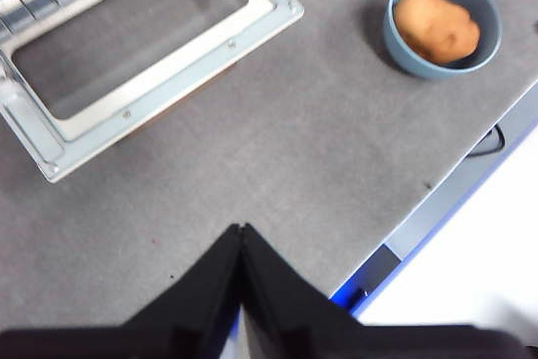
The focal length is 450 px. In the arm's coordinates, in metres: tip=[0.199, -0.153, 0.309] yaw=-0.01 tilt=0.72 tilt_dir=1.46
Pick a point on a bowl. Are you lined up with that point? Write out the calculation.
Bowl: pixel (412, 59)
Spot straight below the gripper: (214, 297)
Error right in the picture ≈ 0.193 m
Error up in the picture ≈ 0.224 m
Picture right, in the arm's axes = (cos(yaw), sin(yaw)) = (cos(-0.01), sin(-0.01)) = (1.000, -0.010)
Picture up, in the arm's axes = (-sin(yaw), cos(yaw)) = (0.010, 1.000)
Move = error right · picture right + error up · picture up = 0.193 · (1.000, -0.010) + 0.224 · (0.010, 1.000) = (0.195, 0.222) m
Target = tip + move = (0.199, -0.153) + (0.195, 0.222) = (0.394, 0.069) m
Length of the move = √(0.195² + 0.222²) = 0.295 m
Lined up (within 0.02 m)? 0.295 ≥ 0.02, so no
